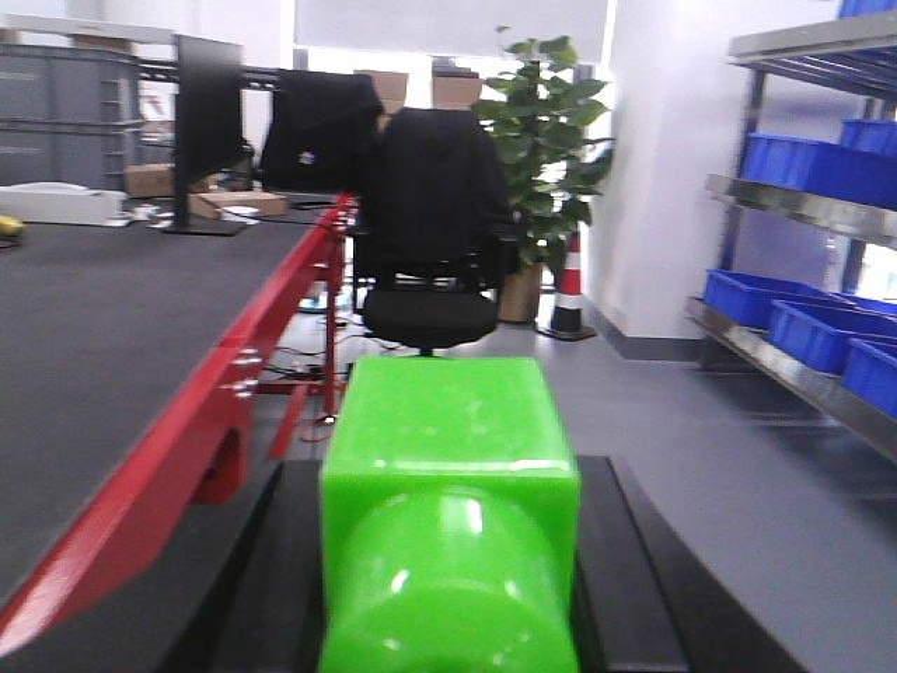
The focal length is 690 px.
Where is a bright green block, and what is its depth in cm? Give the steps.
Pixel: (449, 436)
Opposite edges: (321, 513), (577, 517)
Apparent span = sqrt((577 - 321)**2 + (517 - 513)**2) = 256 px
Physical span ~ 3.2 cm
Distance from the camera = focal length * physical span / apparent span = 690 * 3.2 / 256 = 8.6 cm
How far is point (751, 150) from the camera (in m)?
3.10
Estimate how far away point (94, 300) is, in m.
1.12
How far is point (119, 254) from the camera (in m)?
1.50
